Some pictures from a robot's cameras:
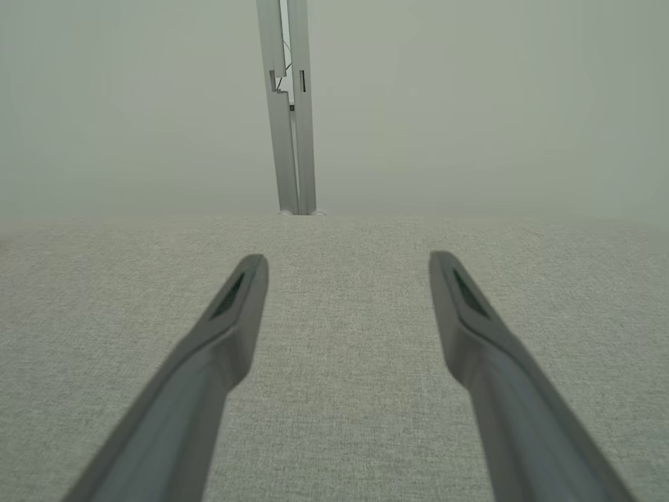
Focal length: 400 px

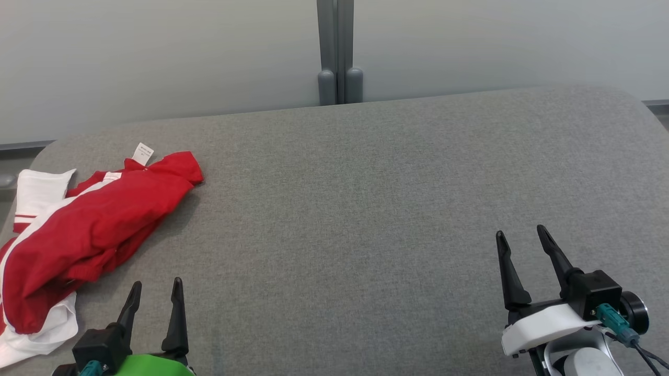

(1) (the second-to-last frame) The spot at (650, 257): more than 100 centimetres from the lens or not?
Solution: no
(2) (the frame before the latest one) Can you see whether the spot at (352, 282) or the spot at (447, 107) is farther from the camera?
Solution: the spot at (447, 107)
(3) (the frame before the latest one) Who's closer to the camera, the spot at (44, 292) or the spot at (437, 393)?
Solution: the spot at (437, 393)
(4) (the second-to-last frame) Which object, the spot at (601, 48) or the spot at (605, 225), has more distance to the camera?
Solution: the spot at (601, 48)
